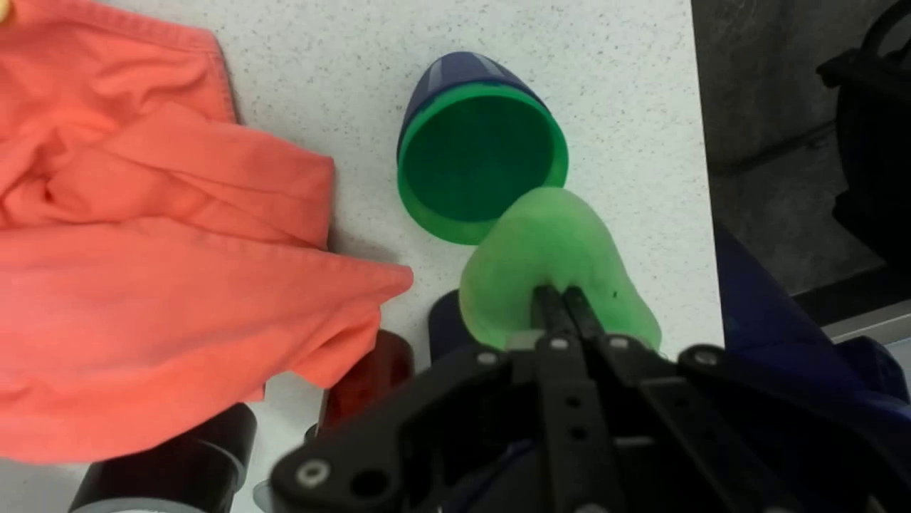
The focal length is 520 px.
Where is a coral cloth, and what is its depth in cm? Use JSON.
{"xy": [178, 285], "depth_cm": 26.7}
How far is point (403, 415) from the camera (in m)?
0.10
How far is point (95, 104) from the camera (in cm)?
26.5
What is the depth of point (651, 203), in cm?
37.4
